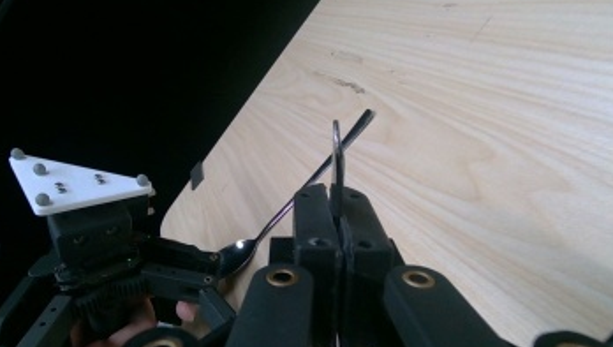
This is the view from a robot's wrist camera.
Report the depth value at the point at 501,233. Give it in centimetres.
17.0 centimetres
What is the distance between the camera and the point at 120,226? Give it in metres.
0.231 metres
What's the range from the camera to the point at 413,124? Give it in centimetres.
24.4 centimetres
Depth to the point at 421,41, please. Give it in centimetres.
28.0 centimetres
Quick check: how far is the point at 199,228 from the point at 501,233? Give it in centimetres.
29.8 centimetres
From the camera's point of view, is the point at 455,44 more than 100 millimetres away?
yes
